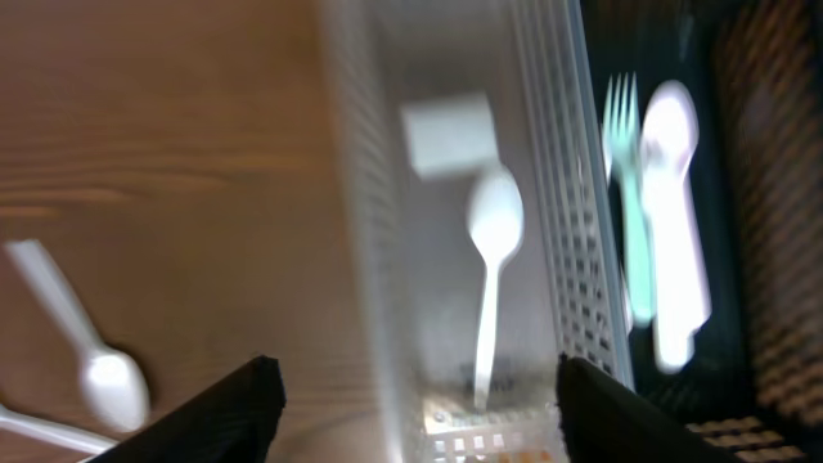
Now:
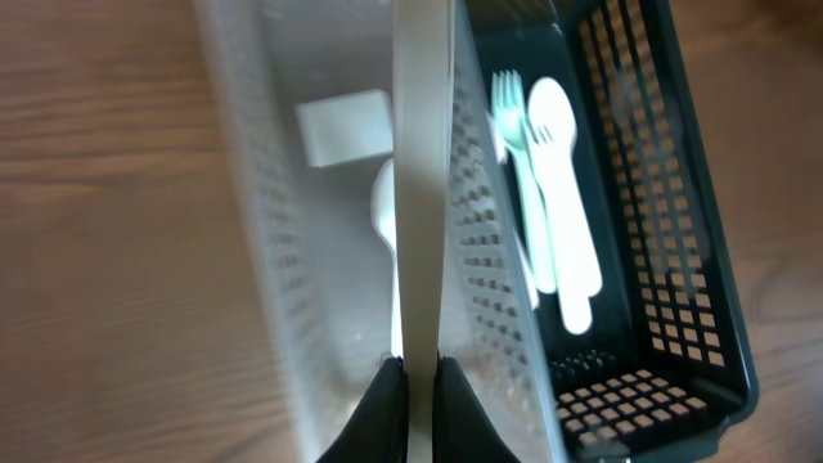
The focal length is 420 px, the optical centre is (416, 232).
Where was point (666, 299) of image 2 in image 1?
[793, 344]
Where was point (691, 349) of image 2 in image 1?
[818, 404]
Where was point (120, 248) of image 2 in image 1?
[238, 237]
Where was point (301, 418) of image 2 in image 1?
[388, 408]
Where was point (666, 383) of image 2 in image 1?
[780, 439]
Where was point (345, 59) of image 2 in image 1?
[451, 64]
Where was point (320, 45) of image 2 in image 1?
[428, 50]
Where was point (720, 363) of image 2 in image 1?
out of view
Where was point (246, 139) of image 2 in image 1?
[352, 142]
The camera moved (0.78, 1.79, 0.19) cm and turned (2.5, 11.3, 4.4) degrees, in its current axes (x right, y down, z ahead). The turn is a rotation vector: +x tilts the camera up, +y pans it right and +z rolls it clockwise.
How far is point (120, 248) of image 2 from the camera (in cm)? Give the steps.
In image 1: (238, 237)
Lens distortion: small
Corrected for the turn = (238, 237) rotated by (-2.5, -11.3, -4.4) degrees = (131, 276)
Parallax in y = 276 − 248 = 28 px
Pixels from centre = 276 − 232 = 44 px
Depth = (focal length × move down − pixels from centre × move ahead) / parallax = (420 × 1.79 − 44 × 0.19) / 28 = (751.8 − 8.36) / 28 = 743.44 / 28 = 26.6 cm
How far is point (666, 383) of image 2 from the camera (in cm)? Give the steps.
In image 1: (780, 439)
Lens distortion: small
Corrected for the turn = (780, 439) rotated by (-2.5, -11.3, -4.4) degrees = (673, 410)
Parallax in y = 410 − 383 = 27 px
Pixels from centre = 410 − 232 = 178 px
Depth = (focal length × move down − pixels from centre × move ahead) / parallax = (420 × 1.79 − 178 × 0.19) / 27 = (751.8 − 33.82) / 27 = 717.98 / 27 = 26.6 cm
